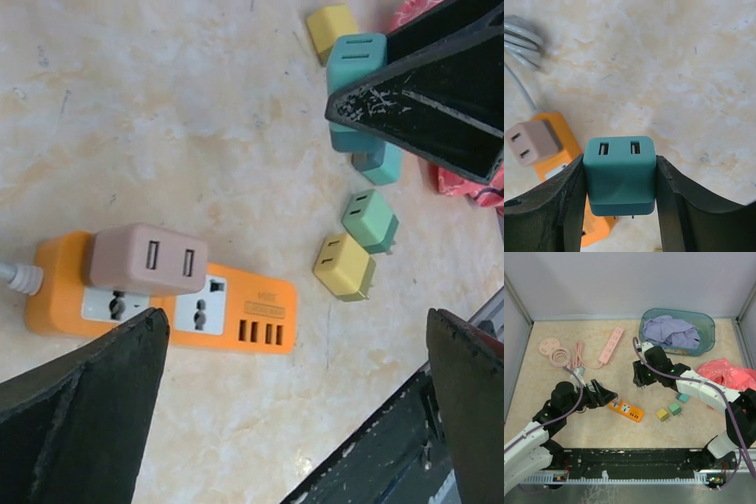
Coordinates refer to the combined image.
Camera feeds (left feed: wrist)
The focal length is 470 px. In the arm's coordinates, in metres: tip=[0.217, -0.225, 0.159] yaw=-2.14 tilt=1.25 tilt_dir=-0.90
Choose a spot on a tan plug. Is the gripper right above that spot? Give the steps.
Tan plug: pixel (147, 258)
Where the gripper would land: (103, 343)
Error right in the image ≈ -0.018 m, ignoring height (the point only appears right of the landing spot because of the viewpoint)
Error up in the image ≈ 0.030 m
Image right, in the arm's axes = (cos(yaw), sin(yaw)) = (cos(-2.14), sin(-2.14)) = (-0.539, -0.842)
Image up, in the arm's axes = (-sin(yaw), cos(yaw)) = (0.842, -0.539)
Move = error right * image right + error up * image up = -0.018 * (-0.539, -0.842) + 0.030 * (0.842, -0.539) = (0.035, -0.001) m
New position = tip + move = (0.217, -0.225) + (0.035, -0.001) = (0.252, -0.226) m
Length of the move = sqrt(0.035^2 + (-0.001)^2) = 0.035 m
Lined up (within 0.02 m)? 0.035 >= 0.02, so no
